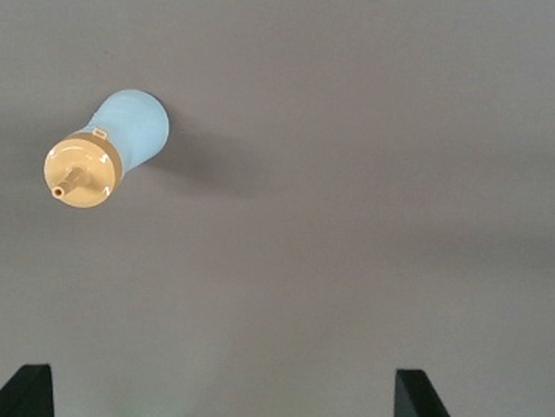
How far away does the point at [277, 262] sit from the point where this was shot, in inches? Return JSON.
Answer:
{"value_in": 24.1}
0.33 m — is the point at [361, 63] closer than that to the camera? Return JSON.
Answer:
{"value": false}
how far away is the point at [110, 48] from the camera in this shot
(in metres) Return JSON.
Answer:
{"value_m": 0.541}
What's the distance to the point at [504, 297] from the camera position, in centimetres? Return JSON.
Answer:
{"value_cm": 61.2}
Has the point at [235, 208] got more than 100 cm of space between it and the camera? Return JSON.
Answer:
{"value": false}
